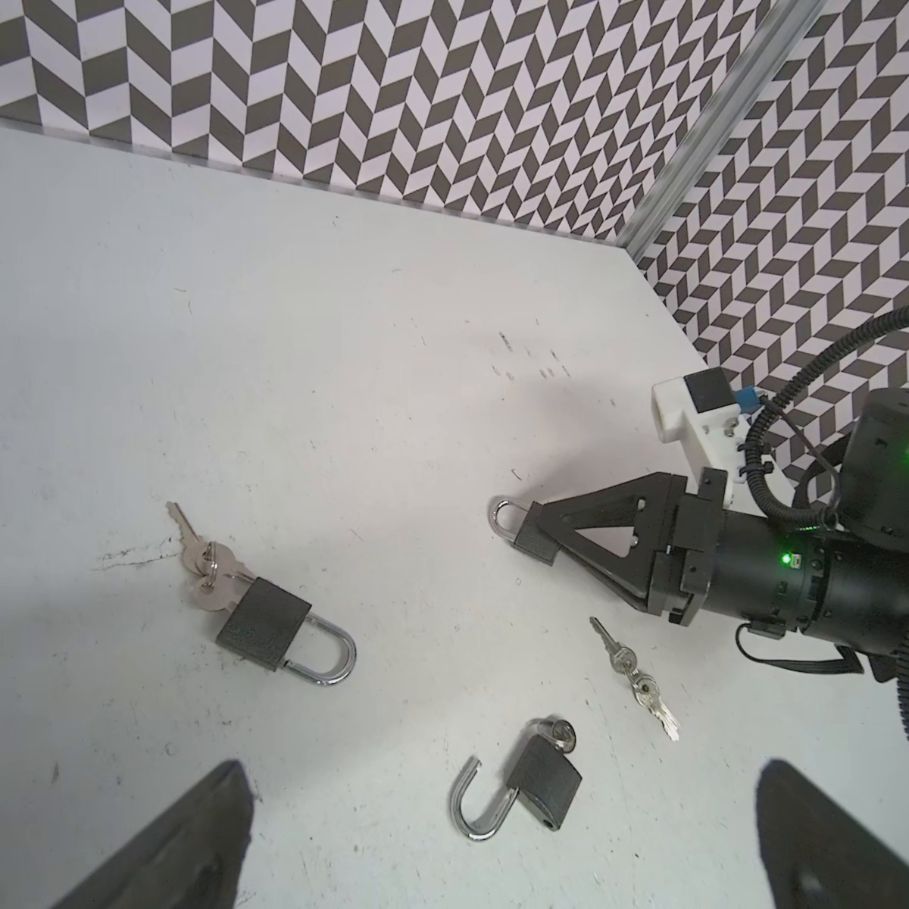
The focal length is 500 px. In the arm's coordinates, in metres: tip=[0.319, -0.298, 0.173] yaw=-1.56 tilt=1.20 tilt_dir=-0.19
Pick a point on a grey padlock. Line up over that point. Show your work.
Grey padlock: pixel (545, 778)
Spot straight below the gripper: (312, 875)
Offset right in the image ~ 0.103 m
Offset up in the image ~ 0.040 m
Image right, in the arm's axes = (cos(yaw), sin(yaw)) = (cos(-1.56), sin(-1.56)) = (0.011, -1.000)
Image up, in the arm's axes = (-sin(yaw), cos(yaw)) = (1.000, 0.011)
Move = offset right * image right + offset up * image up = 0.103 * (0.011, -1.000) + 0.040 * (1.000, 0.011) = (0.041, -0.103) m
Target = tip + move = (0.319, -0.298) + (0.041, -0.103) = (0.360, -0.401) m
Length of the move = sqrt(0.041**2 + (-0.103)**2) = 0.111 m
Lined up already (within 0.02 m)? 0.111 >= 0.02, so no
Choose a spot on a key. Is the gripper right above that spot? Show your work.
Key: pixel (646, 692)
Spot straight below the gripper: (312, 875)
Offset right in the image ~ 0.186 m
Offset up in the image ~ 0.095 m
Image right, in the arm's axes = (cos(yaw), sin(yaw)) = (cos(-1.56), sin(-1.56)) = (0.011, -1.000)
Image up, in the arm's axes = (-sin(yaw), cos(yaw)) = (1.000, 0.011)
Move = offset right * image right + offset up * image up = 0.186 * (0.011, -1.000) + 0.095 * (1.000, 0.011) = (0.097, -0.185) m
Target = tip + move = (0.319, -0.298) + (0.097, -0.185) = (0.416, -0.483) m
Length of the move = sqrt(0.097**2 + (-0.185)**2) = 0.209 m
Lined up (within 0.02 m)? 0.209 >= 0.02, so no
